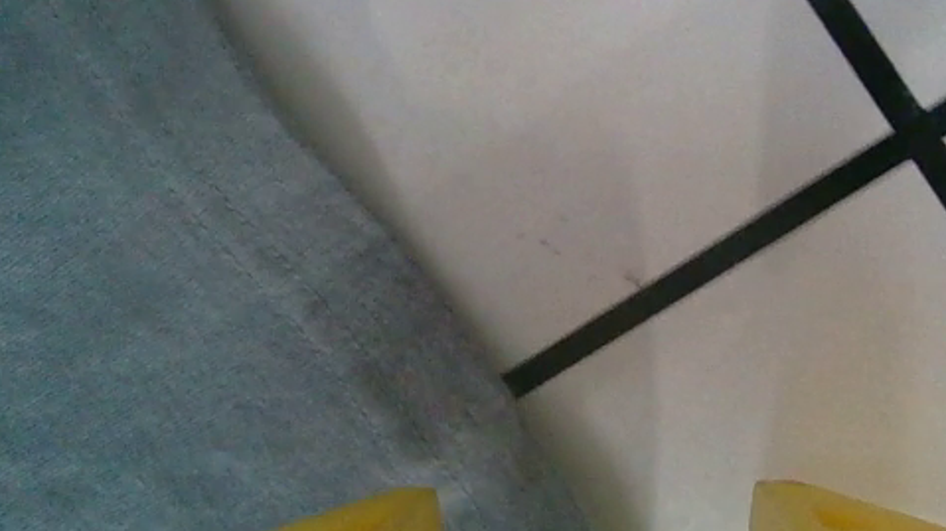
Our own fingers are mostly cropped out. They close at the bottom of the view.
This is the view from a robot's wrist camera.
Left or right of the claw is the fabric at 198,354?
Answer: Left
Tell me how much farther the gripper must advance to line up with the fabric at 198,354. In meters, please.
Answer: Roughly 0.027 meters
